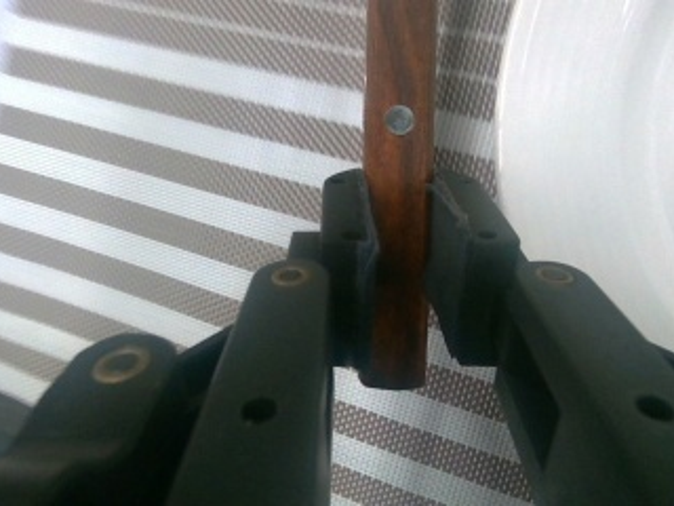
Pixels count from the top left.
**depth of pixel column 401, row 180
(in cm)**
10.1 cm

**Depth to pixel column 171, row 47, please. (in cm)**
16.4 cm

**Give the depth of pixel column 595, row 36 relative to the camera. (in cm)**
10.2 cm

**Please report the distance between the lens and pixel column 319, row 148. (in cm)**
15.1 cm

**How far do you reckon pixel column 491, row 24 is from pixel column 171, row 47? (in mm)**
109 mm

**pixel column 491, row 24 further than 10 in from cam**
no

